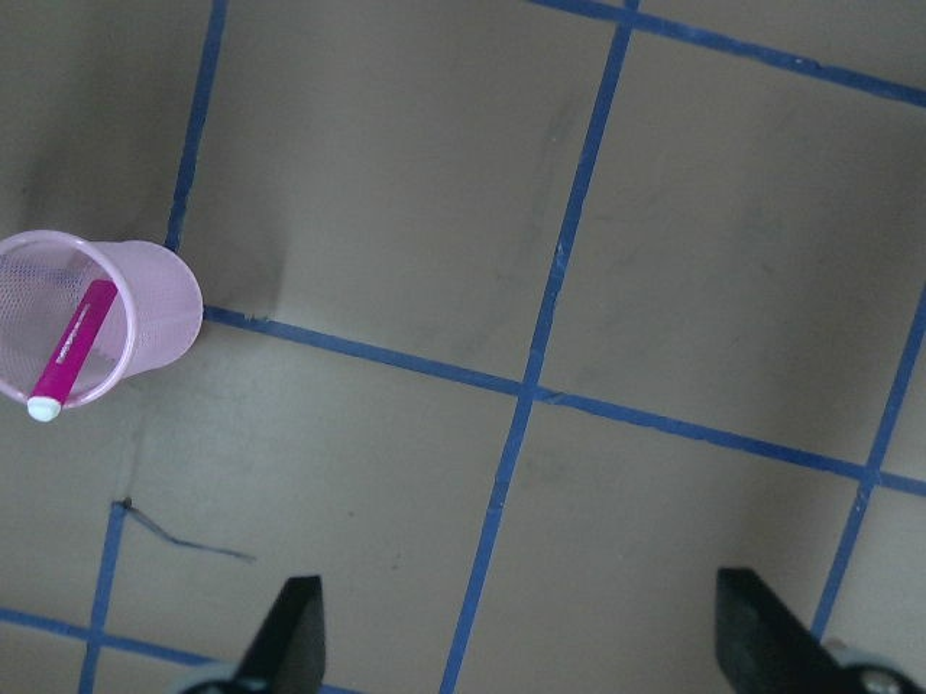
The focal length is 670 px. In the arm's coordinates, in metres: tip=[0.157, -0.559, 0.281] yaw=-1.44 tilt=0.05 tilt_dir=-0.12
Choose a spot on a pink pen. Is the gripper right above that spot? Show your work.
Pink pen: pixel (47, 401)
Spot straight below the gripper: (483, 410)
Offset right in the picture: about -0.215 m
Offset up in the picture: about 0.028 m
Picture right, in the arm's axes = (cos(yaw), sin(yaw)) = (cos(-1.44), sin(-1.44)) = (0.130, -0.991)
Picture up, in the arm's axes = (-sin(yaw), cos(yaw)) = (0.991, 0.130)
Move = offset right * picture right + offset up * picture up = -0.215 * (0.130, -0.991) + 0.028 * (0.991, 0.130) = (0.000, 0.217) m
Target = tip + move = (0.157, -0.559) + (0.000, 0.217) = (0.157, -0.342) m
Distance to move = sqrt(0.000^2 + 0.217^2) = 0.217 m
Lined up (within 0.02 m)? 0.217 >= 0.02, so no
